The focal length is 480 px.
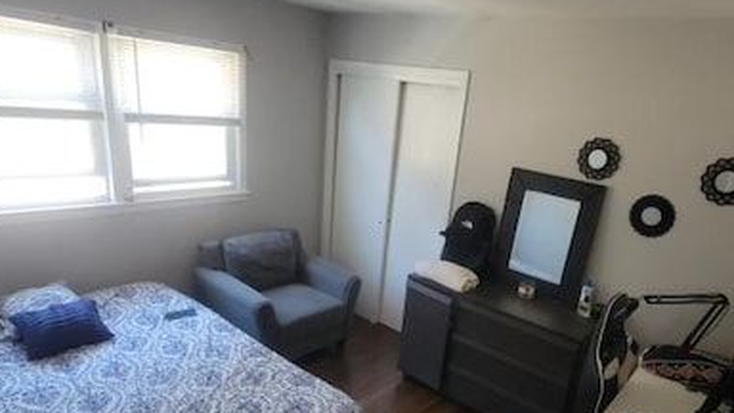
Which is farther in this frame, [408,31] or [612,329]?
[408,31]

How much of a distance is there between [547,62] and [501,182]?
0.76 metres

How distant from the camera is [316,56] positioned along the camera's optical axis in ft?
13.1

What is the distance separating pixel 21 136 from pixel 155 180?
715 millimetres

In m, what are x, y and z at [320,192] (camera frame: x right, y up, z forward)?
(-0.37, 0.10, 4.28)

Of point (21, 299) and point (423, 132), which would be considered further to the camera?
point (423, 132)

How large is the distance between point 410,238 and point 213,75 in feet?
5.80

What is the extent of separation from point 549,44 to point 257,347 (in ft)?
7.73

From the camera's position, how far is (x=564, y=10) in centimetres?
249

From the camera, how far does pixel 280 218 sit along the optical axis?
4.08 meters

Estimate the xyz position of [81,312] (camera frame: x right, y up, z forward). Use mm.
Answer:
(-1422, -555, 2600)

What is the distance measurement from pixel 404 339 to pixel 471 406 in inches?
24.2

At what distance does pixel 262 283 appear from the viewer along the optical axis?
361cm

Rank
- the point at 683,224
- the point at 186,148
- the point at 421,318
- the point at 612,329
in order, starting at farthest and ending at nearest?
the point at 186,148 → the point at 421,318 → the point at 683,224 → the point at 612,329

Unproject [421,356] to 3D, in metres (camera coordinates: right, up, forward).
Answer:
(0.37, -0.99, 3.03)

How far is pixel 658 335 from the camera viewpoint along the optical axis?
2425 millimetres

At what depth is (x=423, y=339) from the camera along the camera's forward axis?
3011 millimetres

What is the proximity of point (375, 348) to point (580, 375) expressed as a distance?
5.47ft

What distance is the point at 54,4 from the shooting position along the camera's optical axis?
9.37ft

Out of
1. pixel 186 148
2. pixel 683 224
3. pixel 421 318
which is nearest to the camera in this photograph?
pixel 683 224

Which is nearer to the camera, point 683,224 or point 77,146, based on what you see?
point 683,224

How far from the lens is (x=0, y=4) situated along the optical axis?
2.72m

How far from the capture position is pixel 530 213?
2897mm
